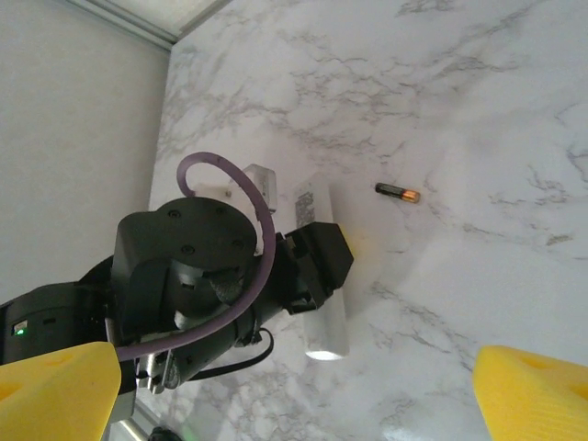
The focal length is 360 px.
camera-to-spot at pixel (369, 75) distance:
14.7 in.
camera-to-spot at pixel (305, 129) distance:
17.0 in.
camera-to-spot at pixel (97, 129) distance:
27.9 in.
camera-to-spot at pixel (456, 94) distance:
11.9 in.
camera-to-spot at pixel (512, 266) distance:
10.1 in.
camera-to-spot at pixel (469, 228) distance:
11.1 in.
distance from the spot at pixel (305, 129) to the spot at pixel (97, 129):
19.4 in.
estimated depth of the spot at pixel (53, 20):
25.9 in.
